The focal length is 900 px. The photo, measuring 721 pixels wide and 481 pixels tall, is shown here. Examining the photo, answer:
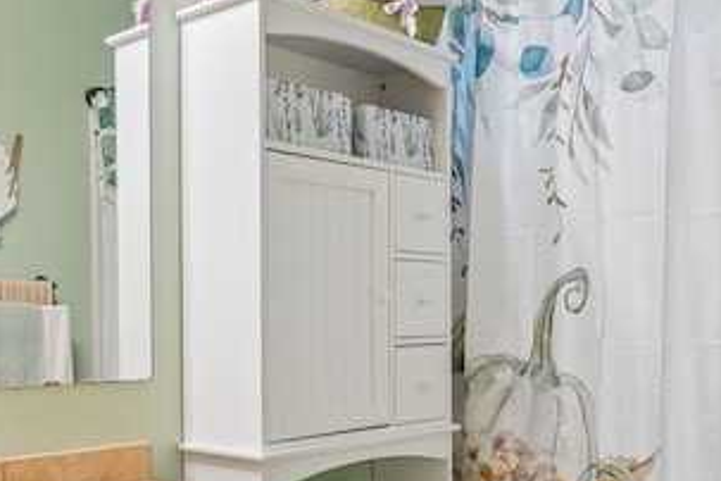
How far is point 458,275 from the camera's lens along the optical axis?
87.8 inches

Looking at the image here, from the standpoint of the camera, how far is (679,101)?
194 centimetres

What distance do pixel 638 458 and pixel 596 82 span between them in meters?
0.80

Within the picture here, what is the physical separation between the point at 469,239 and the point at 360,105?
17.1 inches

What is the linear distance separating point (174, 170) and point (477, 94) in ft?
2.75

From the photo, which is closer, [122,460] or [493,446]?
[122,460]

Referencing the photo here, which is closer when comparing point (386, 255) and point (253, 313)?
point (253, 313)

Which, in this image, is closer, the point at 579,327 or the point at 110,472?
the point at 110,472

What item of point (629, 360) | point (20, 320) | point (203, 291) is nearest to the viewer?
point (20, 320)

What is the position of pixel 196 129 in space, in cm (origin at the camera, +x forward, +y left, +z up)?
(167, 31, 20)

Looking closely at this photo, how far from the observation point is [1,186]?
137 cm

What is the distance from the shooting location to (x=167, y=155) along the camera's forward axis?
168 centimetres

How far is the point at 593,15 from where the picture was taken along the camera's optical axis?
6.77 ft

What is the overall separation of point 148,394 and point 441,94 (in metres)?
0.94

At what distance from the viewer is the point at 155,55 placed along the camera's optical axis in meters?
1.66

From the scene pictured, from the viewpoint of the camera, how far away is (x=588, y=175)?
6.65 feet

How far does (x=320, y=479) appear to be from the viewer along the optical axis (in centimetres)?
194

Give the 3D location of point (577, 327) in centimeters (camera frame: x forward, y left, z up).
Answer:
(202, -46, -19)

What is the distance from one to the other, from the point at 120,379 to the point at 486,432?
3.05 ft

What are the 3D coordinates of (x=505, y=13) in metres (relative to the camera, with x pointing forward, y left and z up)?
(2.19, -0.32, 0.51)

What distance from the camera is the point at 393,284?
1858mm

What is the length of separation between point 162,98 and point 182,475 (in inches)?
27.6

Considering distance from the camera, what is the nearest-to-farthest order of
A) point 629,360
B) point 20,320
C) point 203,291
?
point 20,320
point 203,291
point 629,360
